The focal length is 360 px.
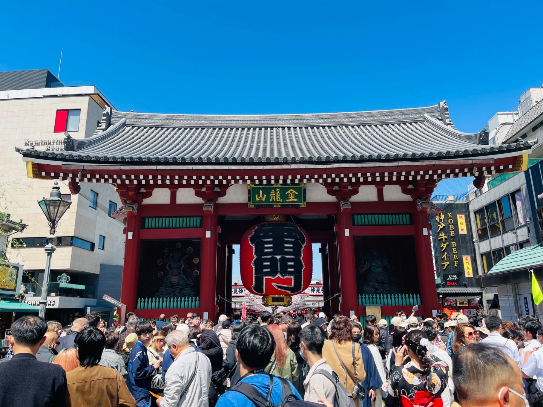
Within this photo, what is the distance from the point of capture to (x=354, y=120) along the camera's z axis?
19.1 m

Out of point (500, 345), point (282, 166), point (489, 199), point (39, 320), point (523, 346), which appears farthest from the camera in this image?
point (489, 199)

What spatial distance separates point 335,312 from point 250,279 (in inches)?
191

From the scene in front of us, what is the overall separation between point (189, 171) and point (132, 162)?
72.3 inches

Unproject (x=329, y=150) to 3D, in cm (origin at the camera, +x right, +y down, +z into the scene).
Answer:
(229, -209, 1452)

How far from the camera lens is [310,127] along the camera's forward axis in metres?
19.2

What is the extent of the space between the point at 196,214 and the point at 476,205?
31971 mm

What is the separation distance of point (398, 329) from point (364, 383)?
898mm

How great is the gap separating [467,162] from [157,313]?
11.7 m

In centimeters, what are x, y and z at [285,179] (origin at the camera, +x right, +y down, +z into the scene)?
(48, -85, 1270)

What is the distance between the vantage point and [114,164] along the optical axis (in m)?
12.0

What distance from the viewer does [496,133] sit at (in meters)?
36.8

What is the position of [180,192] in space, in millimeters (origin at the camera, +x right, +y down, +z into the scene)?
(-3508, -412, 13992)

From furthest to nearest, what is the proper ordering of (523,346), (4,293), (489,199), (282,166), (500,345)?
(489,199)
(4,293)
(282,166)
(523,346)
(500,345)

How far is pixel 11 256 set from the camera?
30.4m

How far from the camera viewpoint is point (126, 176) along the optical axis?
41.0 feet

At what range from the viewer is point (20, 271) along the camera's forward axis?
62.4 ft

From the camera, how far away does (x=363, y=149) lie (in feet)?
46.9

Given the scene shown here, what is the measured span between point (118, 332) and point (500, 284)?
1665cm

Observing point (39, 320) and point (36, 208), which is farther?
point (36, 208)

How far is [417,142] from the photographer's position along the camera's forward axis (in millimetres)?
15250

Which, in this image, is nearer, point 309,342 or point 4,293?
point 309,342
